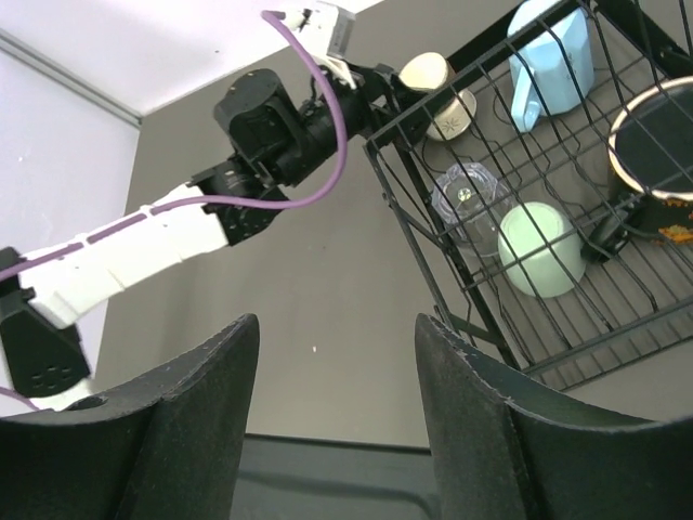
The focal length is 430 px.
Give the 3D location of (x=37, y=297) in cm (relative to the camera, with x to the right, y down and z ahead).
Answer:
(-27.7, 3.0, 37.6)

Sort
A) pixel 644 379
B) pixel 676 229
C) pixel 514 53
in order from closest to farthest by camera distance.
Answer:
1. pixel 514 53
2. pixel 676 229
3. pixel 644 379

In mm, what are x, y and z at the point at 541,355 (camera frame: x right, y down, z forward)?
(204, 96, 440)

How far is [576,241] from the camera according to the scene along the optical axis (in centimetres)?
38.4

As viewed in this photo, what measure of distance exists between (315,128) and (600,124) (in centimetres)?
31.7

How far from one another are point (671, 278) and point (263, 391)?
1.709 ft

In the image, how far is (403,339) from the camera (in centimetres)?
53.9

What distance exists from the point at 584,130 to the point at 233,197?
0.40 m

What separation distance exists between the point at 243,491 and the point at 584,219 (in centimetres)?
56.5

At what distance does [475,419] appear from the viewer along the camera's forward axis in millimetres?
83

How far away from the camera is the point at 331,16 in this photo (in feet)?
1.25

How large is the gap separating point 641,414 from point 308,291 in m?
0.42

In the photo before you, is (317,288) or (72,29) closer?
(317,288)

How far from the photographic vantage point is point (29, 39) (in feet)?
2.81

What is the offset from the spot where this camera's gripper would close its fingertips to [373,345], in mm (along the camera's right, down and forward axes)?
(39, 87, 409)

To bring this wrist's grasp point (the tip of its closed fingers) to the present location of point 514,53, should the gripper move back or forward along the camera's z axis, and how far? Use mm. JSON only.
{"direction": "forward", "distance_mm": 134}

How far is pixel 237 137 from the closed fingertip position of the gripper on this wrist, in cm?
29.4

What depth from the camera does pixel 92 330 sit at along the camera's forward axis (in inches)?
36.20

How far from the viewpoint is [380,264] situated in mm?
584

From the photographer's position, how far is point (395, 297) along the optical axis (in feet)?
1.84

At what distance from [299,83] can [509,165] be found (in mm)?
446

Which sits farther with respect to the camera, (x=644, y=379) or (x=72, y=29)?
(x=72, y=29)

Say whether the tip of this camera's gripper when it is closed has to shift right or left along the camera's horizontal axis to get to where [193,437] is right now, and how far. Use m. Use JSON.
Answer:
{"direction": "left", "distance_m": 0.026}

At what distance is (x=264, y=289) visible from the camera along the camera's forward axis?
0.68 m

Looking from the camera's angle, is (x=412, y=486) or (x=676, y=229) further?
(x=412, y=486)

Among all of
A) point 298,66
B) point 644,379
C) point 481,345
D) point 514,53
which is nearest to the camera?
point 514,53

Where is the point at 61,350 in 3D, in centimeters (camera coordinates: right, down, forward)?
(-27.2, 8.3, 40.1)
